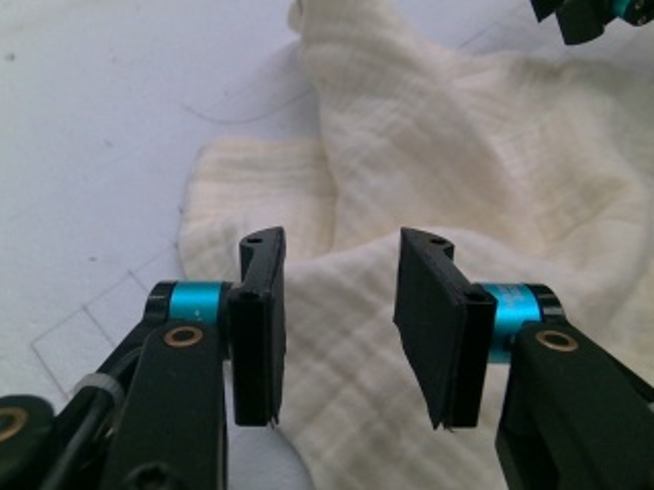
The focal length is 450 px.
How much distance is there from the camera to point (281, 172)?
199mm

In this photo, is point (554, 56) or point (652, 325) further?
point (554, 56)

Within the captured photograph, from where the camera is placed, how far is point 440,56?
0.856 feet

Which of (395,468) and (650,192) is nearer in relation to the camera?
(395,468)

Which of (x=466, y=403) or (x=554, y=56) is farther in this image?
(x=554, y=56)

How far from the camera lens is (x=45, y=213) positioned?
174mm

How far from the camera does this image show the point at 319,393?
5.59 inches

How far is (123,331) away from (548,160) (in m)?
0.198

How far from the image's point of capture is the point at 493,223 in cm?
18.7

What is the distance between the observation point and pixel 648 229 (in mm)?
187

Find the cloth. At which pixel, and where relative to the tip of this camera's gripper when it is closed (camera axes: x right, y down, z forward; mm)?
(438, 205), offset (43, -24, 70)

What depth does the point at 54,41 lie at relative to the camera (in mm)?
247

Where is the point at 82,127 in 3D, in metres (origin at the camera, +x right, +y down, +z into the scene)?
(-0.118, -0.057, 0.206)

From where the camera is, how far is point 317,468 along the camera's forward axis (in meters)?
0.129

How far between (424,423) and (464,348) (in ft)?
0.246

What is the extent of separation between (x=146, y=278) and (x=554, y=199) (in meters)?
0.174

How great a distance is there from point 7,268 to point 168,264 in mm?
60

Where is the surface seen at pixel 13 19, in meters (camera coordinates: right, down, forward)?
(-0.192, -0.139, 0.258)
